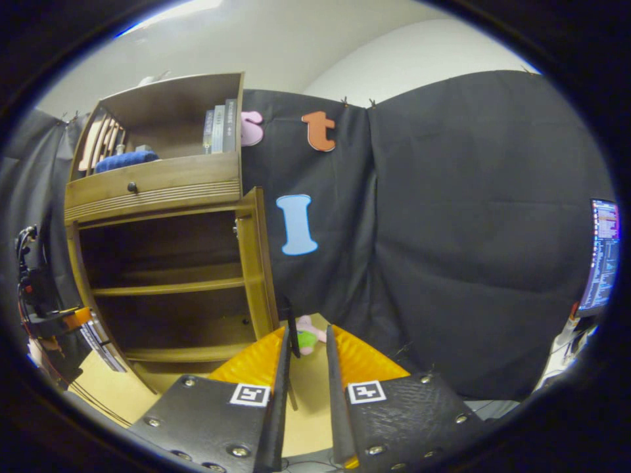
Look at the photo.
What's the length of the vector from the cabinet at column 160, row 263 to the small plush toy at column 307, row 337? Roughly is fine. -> 25 in
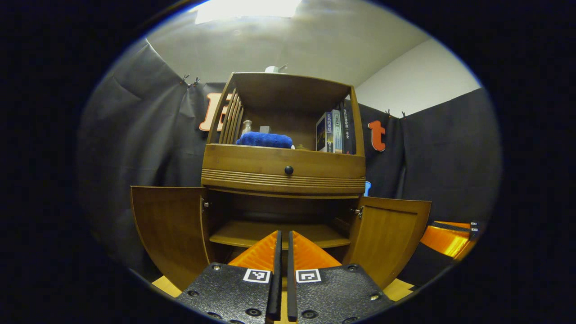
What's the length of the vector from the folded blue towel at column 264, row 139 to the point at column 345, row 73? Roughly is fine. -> 69 in
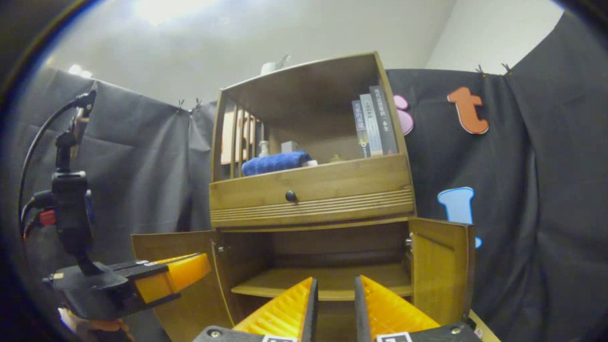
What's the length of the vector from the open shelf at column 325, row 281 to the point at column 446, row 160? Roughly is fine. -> 28 in
